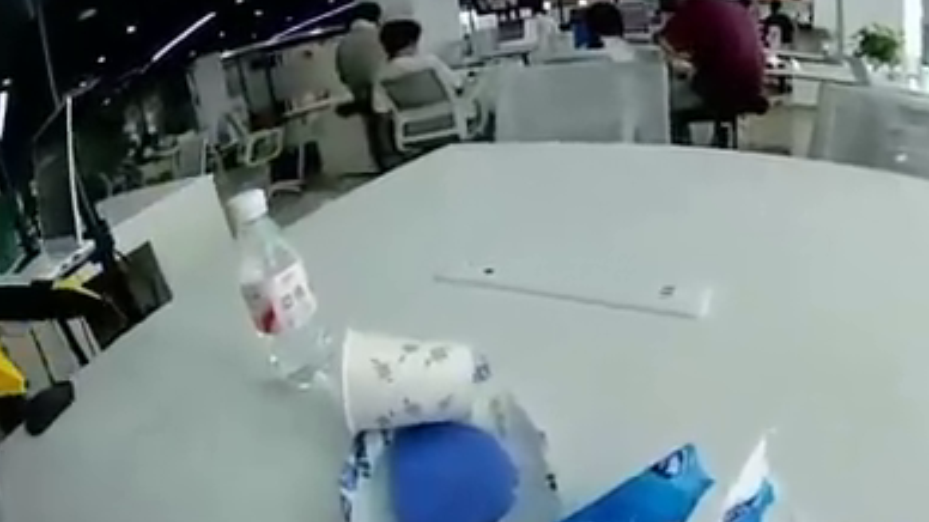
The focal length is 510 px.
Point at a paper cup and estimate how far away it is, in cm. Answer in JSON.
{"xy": [398, 381], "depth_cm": 31.4}
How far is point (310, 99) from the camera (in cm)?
473.4
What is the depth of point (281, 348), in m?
0.402
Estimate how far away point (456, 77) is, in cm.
268.2
